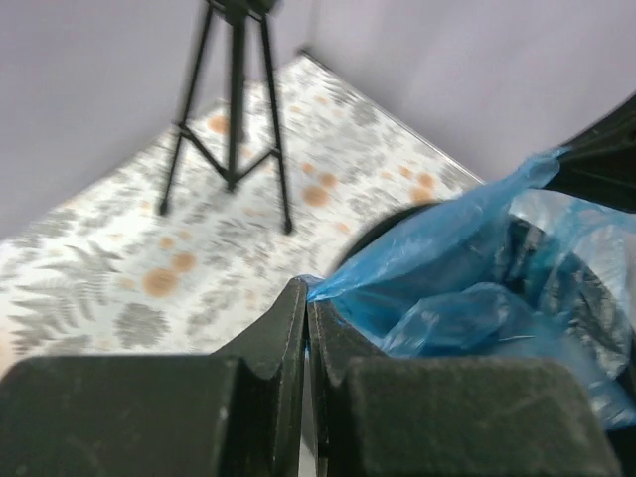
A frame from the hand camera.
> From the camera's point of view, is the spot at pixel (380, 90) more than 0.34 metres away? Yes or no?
yes
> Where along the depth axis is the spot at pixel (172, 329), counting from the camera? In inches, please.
roughly 19.0 inches
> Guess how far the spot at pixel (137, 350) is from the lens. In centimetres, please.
roughly 46.3 centimetres
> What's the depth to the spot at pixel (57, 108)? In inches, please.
roughly 18.0 inches
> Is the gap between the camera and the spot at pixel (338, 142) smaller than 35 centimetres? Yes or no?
no
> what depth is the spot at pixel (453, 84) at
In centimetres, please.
roughly 66.0 centimetres
